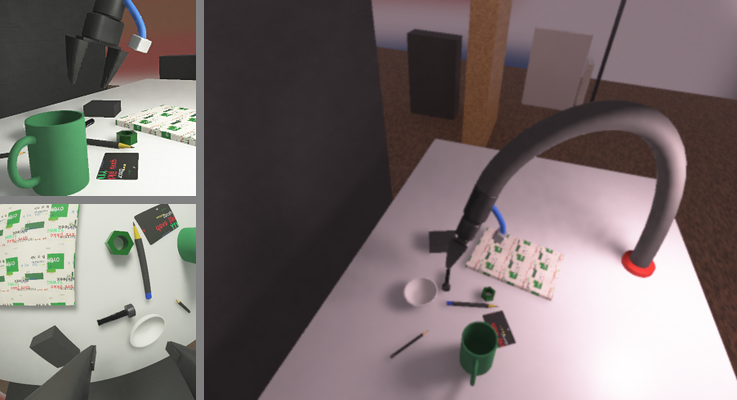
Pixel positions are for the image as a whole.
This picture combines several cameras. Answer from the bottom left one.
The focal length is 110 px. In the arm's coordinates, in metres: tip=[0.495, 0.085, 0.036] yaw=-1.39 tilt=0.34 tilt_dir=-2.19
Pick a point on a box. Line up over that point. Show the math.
Box: pixel (54, 347)
Where the gripper would land: (110, 306)
Offset right in the picture ≈ -0.103 m
Offset up in the picture ≈ -0.052 m
Picture right, in the arm's axes = (cos(yaw), sin(yaw)) = (cos(-1.39), sin(-1.39)) = (0.180, -0.984)
Picture up, in the arm's axes = (-sin(yaw), cos(yaw)) = (0.984, 0.180)
Move = offset right × picture right + offset up × picture up = -0.103 × (0.180, -0.984) + (-0.052) × (0.984, 0.180) = (-0.070, 0.092) m
Goal = tip + move = (0.495, 0.085) + (-0.070, 0.092) = (0.425, 0.177) m
Distance to move = √((-0.070)² + 0.092²) = 0.116 m
Lined up before moving (within 0.02 m)? 0.116 ≥ 0.02, so no
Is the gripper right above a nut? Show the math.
Nut: pixel (125, 240)
Where the gripper would land: (110, 306)
Offset right in the picture ≈ 0.016 m
Offset up in the picture ≈ 0.105 m
Picture right, in the arm's axes = (cos(yaw), sin(yaw)) = (cos(-1.39), sin(-1.39)) = (0.180, -0.984)
Picture up, in the arm's axes = (-sin(yaw), cos(yaw)) = (0.984, 0.180)
Move = offset right × picture right + offset up × picture up = 0.016 × (0.180, -0.984) + 0.105 × (0.984, 0.180) = (0.106, 0.003) m
Goal = tip + move = (0.495, 0.085) + (0.106, 0.003) = (0.601, 0.088) m
Distance to move = √(0.106² + 0.003²) = 0.106 m
Lined up (within 0.02 m)? 0.106 ≥ 0.02, so no
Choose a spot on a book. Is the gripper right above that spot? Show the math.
Book: pixel (31, 238)
Where the gripper would land: (110, 306)
Offset right in the picture ≈ -0.111 m
Offset up in the picture ≈ 0.113 m
Picture right, in the arm's axes = (cos(yaw), sin(yaw)) = (cos(-1.39), sin(-1.39)) = (0.180, -0.984)
Picture up, in the arm's axes = (-sin(yaw), cos(yaw)) = (0.984, 0.180)
Move = offset right × picture right + offset up × picture up = -0.111 × (0.180, -0.984) + 0.113 × (0.984, 0.180) = (0.091, 0.130) m
Goal = tip + move = (0.495, 0.085) + (0.091, 0.130) = (0.586, 0.215) m
Distance to move = √(0.091² + 0.130²) = 0.159 m
Lined up (within 0.02 m)? 0.159 ≥ 0.02, so no
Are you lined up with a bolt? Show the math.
Bolt: pixel (124, 312)
Where the gripper would land: (110, 306)
Offset right in the picture ≈ 0.019 m
Offset up in the picture ≈ -0.006 m
Picture right, in the arm's axes = (cos(yaw), sin(yaw)) = (cos(-1.39), sin(-1.39)) = (0.180, -0.984)
Picture up, in the arm's axes = (-sin(yaw), cos(yaw)) = (0.984, 0.180)
Move = offset right × picture right + offset up × picture up = 0.019 × (0.180, -0.984) + (-0.006) × (0.984, 0.180) = (-0.002, -0.020) m
Goal = tip + move = (0.495, 0.085) + (-0.002, -0.020) = (0.493, 0.065) m
Distance to move = √((-0.002)² + (-0.020)²) = 0.02010 m
Lined up (within 0.02 m)? 0.02010 ≥ 0.02, so no
